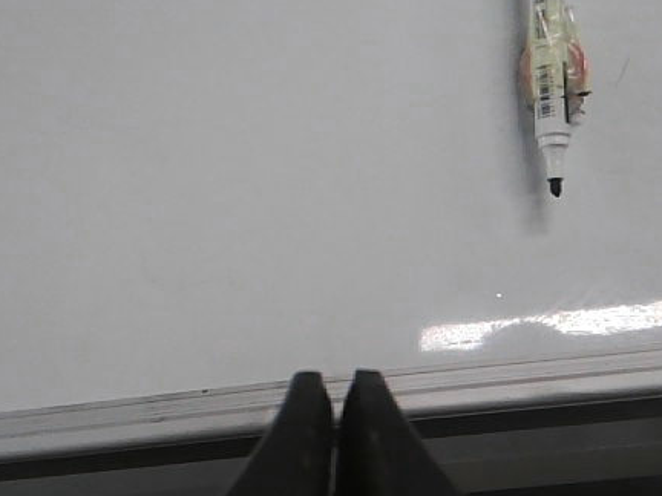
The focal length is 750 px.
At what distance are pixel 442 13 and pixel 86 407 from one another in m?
0.243

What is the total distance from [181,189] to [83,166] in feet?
0.157

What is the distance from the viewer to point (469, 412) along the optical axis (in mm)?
325

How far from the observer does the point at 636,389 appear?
0.323m

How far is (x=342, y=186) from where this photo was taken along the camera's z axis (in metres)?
0.346

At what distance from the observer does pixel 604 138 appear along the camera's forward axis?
1.129 feet

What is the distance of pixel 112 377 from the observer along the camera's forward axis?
1.099ft

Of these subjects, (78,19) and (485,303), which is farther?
(78,19)

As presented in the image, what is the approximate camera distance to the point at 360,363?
0.332 m

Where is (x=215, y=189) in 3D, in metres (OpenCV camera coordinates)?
(-0.053, -0.027, 0.348)

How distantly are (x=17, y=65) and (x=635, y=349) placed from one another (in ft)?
1.027

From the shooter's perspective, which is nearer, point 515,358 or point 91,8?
point 515,358

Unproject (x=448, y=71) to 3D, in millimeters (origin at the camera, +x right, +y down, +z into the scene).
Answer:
(55, -84, 353)

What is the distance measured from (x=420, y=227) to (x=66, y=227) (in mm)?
162

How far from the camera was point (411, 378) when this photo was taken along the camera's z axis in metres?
0.330

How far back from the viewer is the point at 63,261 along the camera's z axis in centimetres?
34.5

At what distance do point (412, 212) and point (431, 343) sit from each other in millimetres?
59

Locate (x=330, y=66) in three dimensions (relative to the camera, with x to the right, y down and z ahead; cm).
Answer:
(0.0, -8.7, 35.6)

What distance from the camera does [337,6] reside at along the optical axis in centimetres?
36.2

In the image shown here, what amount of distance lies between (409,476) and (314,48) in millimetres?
300
